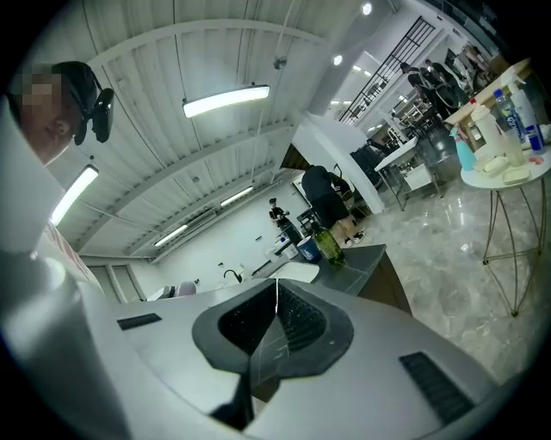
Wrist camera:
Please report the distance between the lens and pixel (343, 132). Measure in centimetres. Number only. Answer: 347.9
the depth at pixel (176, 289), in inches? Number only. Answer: 6.7
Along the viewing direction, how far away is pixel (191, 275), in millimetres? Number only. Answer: 3671
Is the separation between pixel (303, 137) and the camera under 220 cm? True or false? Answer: false
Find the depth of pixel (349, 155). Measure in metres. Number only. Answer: 2.201
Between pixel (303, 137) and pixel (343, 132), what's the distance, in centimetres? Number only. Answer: 169.2
